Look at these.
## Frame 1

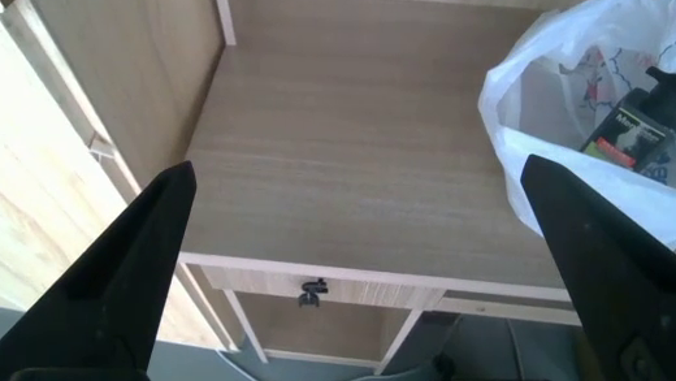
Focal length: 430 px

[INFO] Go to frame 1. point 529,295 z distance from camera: 17.7 in
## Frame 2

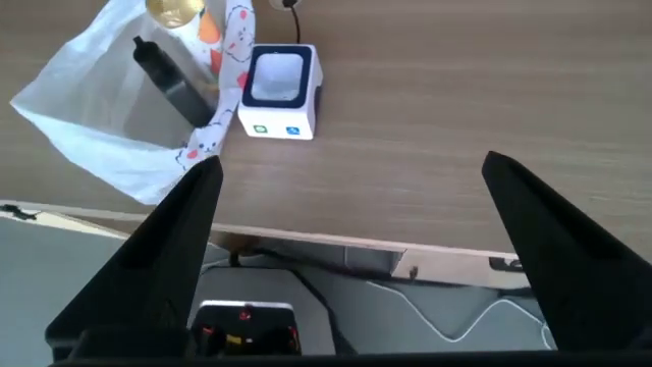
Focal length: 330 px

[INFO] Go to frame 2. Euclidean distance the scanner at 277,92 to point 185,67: 7.3 in
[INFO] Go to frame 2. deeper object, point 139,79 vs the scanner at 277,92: point 139,79
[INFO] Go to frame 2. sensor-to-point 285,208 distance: 16.8 in
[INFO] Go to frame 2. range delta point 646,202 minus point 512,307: -24.2 in
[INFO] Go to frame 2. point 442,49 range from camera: 19.0 in
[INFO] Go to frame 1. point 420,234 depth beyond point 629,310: 14.6 in
